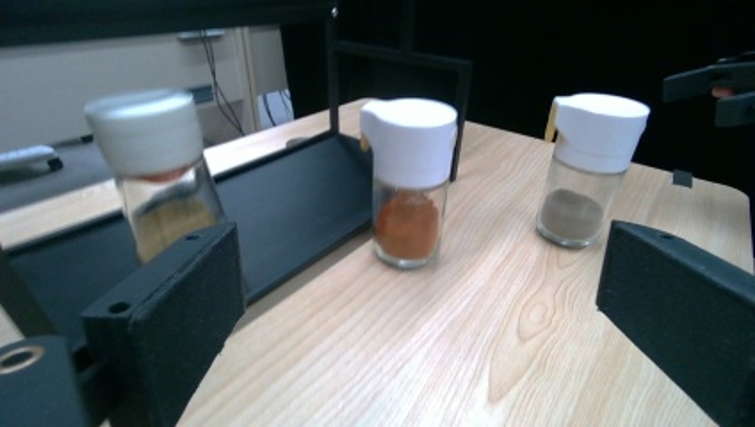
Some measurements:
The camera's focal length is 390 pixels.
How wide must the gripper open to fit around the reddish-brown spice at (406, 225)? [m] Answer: 0.051 meters
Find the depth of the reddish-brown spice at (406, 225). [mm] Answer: 308 millimeters
